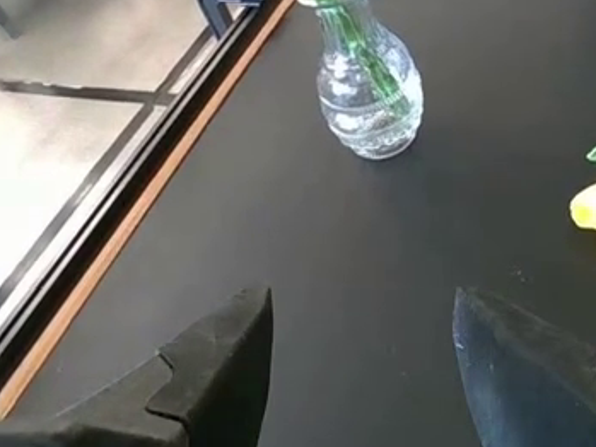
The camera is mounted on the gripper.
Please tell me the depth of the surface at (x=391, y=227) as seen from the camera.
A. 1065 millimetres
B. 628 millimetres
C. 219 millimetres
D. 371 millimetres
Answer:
D
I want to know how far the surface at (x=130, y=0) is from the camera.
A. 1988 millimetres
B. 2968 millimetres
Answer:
B
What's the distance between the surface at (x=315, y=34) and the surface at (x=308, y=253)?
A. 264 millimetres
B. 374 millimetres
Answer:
A
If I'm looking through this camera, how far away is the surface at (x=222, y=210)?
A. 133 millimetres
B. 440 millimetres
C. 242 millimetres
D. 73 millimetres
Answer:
B
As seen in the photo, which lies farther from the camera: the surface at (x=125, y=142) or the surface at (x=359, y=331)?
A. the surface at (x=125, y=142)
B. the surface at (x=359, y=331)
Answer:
A
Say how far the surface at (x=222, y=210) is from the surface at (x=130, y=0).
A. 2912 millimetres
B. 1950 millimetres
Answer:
A
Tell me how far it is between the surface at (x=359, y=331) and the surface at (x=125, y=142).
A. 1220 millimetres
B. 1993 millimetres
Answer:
B
